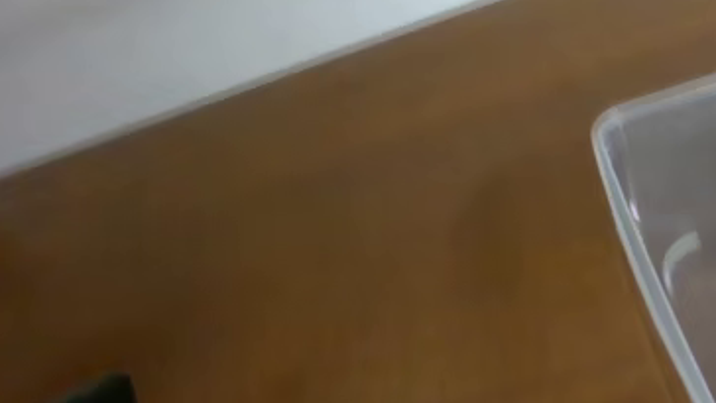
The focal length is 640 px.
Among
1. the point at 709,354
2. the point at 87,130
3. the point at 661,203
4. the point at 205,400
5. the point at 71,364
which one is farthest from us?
the point at 87,130

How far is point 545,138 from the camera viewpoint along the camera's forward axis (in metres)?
0.451

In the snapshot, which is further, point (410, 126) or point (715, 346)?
point (410, 126)

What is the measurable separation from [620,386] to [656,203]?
101mm

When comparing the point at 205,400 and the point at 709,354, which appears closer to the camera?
the point at 709,354

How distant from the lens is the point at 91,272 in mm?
568

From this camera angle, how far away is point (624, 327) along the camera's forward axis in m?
0.337

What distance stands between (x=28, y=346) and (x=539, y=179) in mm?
414

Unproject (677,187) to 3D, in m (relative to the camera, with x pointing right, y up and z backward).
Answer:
(0.174, 0.007, -0.328)

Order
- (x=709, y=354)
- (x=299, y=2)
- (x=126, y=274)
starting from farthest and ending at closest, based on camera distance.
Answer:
(x=299, y=2) > (x=126, y=274) > (x=709, y=354)

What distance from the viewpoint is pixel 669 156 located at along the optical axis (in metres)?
0.310

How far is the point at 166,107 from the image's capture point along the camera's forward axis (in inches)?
27.20

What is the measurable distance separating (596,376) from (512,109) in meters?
0.230

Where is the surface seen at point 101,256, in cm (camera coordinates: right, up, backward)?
(-21.4, -4.6, -57.7)

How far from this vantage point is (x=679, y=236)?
13.97 inches

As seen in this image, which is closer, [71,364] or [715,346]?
[715,346]

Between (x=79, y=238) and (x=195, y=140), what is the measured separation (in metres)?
0.133

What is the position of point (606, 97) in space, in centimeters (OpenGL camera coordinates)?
(18.5, 7.8, -45.3)

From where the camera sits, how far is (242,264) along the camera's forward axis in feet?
1.632

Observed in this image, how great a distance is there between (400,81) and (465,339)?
27.1cm

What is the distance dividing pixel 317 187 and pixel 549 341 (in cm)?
23.7

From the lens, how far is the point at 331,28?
0.623m

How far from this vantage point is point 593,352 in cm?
33.6
